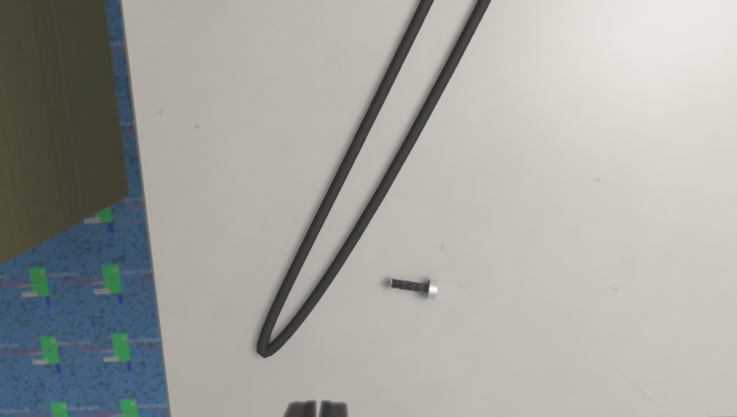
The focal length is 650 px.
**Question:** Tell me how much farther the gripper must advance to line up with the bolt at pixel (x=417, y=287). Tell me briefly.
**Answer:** Around 250 mm forward.

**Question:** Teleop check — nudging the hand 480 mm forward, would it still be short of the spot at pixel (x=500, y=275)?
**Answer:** no

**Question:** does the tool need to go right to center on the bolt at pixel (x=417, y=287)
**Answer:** yes

